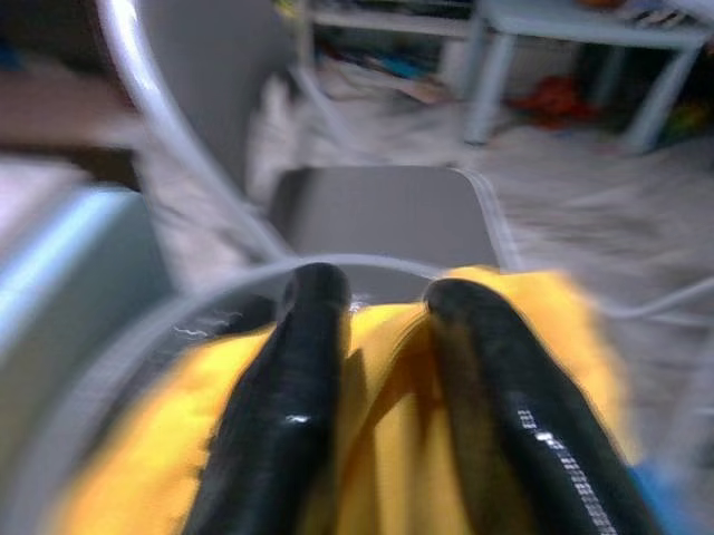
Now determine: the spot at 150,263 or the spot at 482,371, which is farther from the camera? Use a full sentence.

Measured from the camera, the farther of the spot at 150,263 and the spot at 482,371 is the spot at 150,263.

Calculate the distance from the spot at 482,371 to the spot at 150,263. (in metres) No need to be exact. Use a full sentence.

The 3D distance between the spot at 482,371 and the spot at 150,263 comes to 0.34 m.

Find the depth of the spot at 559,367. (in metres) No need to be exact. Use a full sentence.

From the viewpoint of this photo, the spot at 559,367 is 0.07 m away.

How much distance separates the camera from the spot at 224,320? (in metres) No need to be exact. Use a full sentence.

The range from the camera to the spot at 224,320 is 0.32 m.

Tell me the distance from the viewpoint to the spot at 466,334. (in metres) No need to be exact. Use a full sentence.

The depth of the spot at 466,334 is 0.07 m.

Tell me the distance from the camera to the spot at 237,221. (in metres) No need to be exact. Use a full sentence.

From the lens, the spot at 237,221 is about 0.42 m away.

